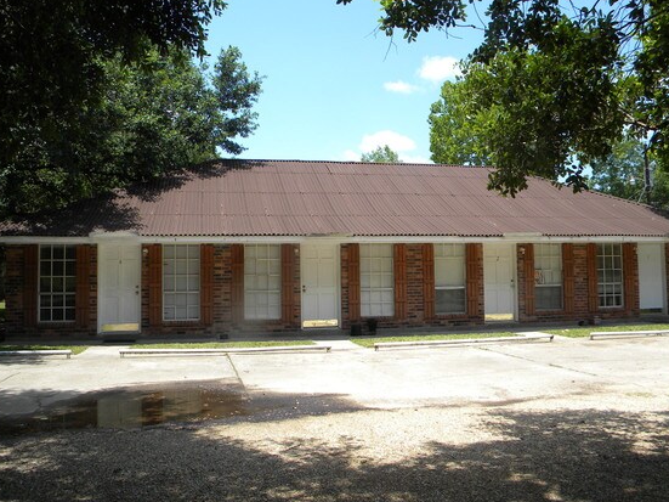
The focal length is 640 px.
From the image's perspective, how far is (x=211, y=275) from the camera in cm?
1572

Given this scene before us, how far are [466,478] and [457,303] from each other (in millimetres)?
12213

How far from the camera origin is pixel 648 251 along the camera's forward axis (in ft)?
61.9

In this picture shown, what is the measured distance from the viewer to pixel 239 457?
5915mm

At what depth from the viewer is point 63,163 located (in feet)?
49.1

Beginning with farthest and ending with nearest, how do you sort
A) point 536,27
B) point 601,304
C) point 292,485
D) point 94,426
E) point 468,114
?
point 601,304 → point 468,114 → point 94,426 → point 536,27 → point 292,485

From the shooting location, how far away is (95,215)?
15711 mm

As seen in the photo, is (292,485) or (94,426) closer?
(292,485)

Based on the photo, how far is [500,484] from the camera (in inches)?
199

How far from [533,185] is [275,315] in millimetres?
10309

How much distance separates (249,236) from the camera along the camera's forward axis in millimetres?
15045

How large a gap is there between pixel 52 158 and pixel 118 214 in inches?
76.9

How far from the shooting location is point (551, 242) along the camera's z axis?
57.6 feet

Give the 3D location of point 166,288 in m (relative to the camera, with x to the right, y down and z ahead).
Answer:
(-4.09, 0.92, 15.74)

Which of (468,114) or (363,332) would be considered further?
(363,332)

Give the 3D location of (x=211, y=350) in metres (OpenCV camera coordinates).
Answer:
(-2.50, 2.03, 13.16)

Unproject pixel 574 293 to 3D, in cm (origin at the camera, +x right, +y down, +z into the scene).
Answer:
(676, 119, 1780)

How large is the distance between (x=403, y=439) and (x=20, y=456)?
3.64 meters

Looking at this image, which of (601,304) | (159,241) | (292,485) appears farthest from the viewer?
(601,304)

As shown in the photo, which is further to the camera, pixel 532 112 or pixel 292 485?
pixel 532 112

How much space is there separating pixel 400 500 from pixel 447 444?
66.3 inches

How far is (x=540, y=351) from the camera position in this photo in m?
13.0

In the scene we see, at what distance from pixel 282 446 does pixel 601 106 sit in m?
5.02
